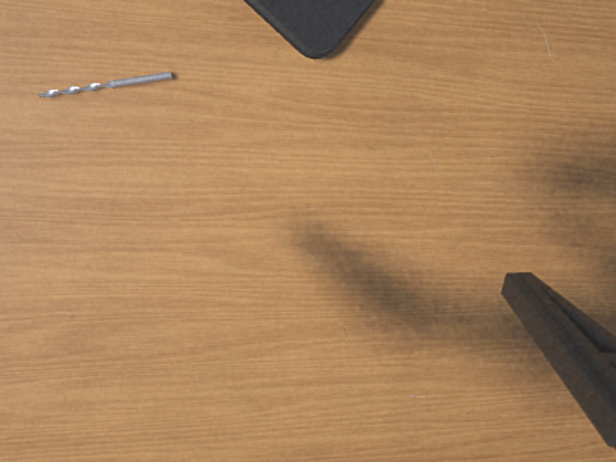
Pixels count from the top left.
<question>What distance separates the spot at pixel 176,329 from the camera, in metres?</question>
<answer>~0.221 metres</answer>
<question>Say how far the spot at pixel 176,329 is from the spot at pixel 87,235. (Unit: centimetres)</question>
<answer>~5.7 centimetres</answer>
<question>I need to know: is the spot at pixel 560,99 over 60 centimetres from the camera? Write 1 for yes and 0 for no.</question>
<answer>0</answer>
